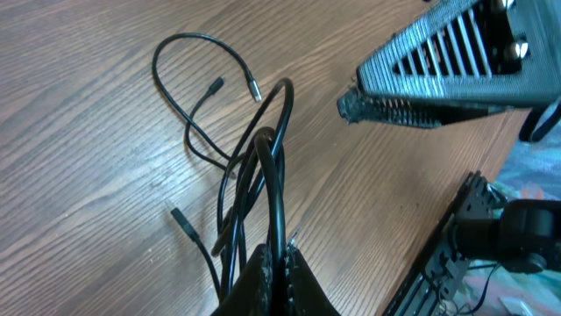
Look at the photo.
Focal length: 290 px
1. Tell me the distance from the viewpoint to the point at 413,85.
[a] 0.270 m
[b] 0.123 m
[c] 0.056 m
[b] 0.123 m
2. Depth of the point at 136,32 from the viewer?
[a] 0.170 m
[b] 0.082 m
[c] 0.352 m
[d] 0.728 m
[c] 0.352 m
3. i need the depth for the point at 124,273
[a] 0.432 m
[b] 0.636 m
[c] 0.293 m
[c] 0.293 m
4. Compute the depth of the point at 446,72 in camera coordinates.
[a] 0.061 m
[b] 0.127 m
[b] 0.127 m
